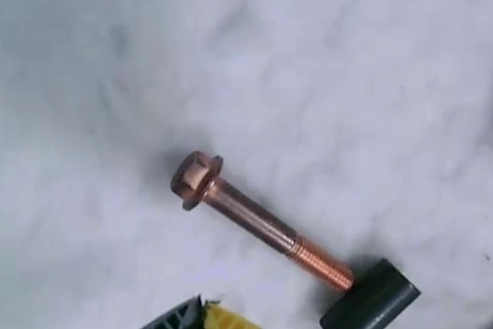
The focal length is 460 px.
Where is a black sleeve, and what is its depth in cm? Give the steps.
Location: (371, 306)
Opposite edges: (350, 289), (385, 326)
Span in the image = √((385 − 350)² + (326 − 289)²) = 51 px
Real span ≈ 1.8 cm
Distance from the camera = focal length × real span / span in the image = 460 × 1.8 / 51 = 16.2 cm
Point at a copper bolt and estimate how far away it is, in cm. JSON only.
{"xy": [255, 219], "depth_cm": 15.6}
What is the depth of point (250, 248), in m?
0.172
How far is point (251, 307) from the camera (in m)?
0.181
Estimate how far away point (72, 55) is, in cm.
14.6
